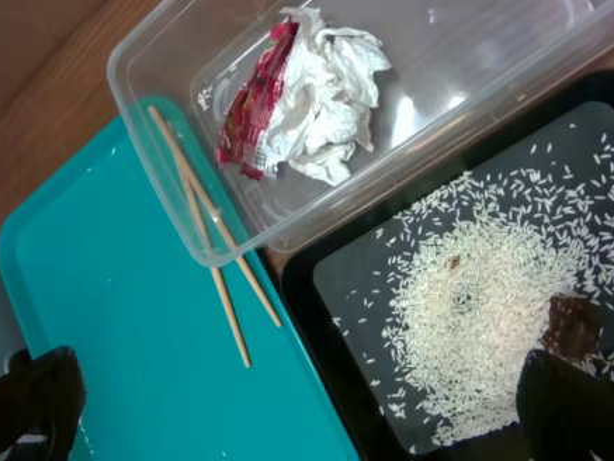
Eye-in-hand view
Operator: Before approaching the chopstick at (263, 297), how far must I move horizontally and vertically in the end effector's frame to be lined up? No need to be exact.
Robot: Go 3 cm left and 16 cm down.
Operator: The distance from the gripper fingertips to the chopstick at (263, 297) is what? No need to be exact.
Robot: The gap is 30 cm.
